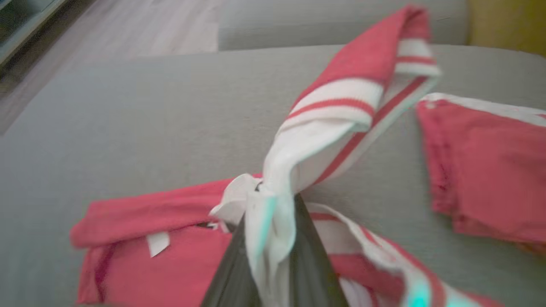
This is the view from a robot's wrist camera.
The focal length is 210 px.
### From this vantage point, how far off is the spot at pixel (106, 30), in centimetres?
about 146.1 centimetres

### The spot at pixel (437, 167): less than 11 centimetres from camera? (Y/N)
N

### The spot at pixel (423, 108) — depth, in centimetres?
about 22.1 centimetres

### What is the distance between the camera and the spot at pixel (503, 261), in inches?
about 6.7 inches

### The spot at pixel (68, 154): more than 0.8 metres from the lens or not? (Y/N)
N

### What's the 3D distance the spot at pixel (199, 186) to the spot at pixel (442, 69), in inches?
about 13.8 inches

